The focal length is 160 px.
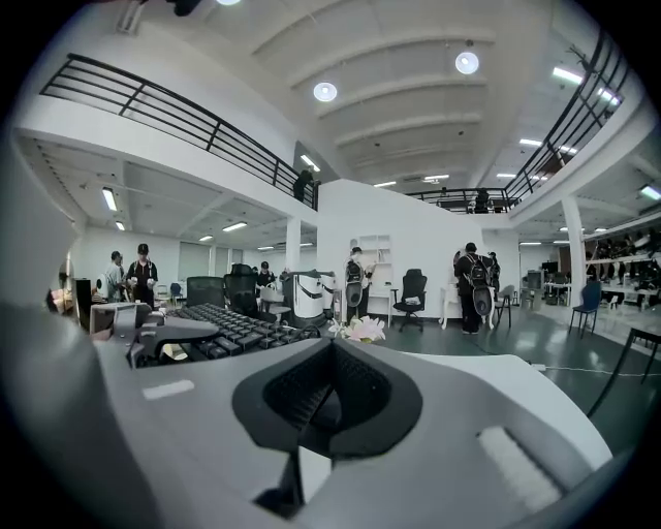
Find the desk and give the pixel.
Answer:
[485, 373]

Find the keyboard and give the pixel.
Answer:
(232, 325)

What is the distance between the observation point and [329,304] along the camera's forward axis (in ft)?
10.558

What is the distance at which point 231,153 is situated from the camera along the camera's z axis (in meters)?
2.091

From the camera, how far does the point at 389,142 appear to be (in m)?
4.250

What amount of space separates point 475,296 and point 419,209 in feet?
6.394

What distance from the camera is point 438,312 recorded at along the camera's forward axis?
8.548ft

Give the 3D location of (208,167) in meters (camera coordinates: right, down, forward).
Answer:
(-1.803, -1.363, 1.681)

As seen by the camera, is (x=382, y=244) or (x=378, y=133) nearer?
(x=382, y=244)

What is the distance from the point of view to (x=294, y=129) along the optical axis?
3.206 m

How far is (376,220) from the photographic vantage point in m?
3.255

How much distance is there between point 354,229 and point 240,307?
2.708 meters

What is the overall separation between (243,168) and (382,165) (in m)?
5.194

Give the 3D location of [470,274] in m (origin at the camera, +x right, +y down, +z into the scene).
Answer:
(2.047, 0.178, 1.885)

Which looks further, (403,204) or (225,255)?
(225,255)

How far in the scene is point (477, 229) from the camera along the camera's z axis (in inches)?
92.73

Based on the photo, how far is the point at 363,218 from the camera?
3.387m

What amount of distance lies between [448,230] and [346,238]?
7.074 ft

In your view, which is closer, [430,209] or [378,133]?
[430,209]
